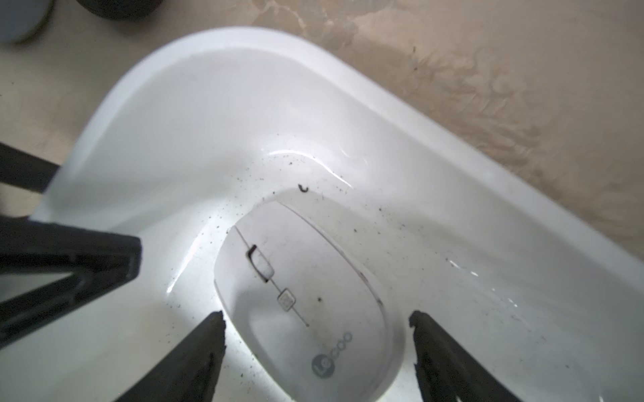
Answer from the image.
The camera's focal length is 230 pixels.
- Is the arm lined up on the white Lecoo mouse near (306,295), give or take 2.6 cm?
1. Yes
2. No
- 1
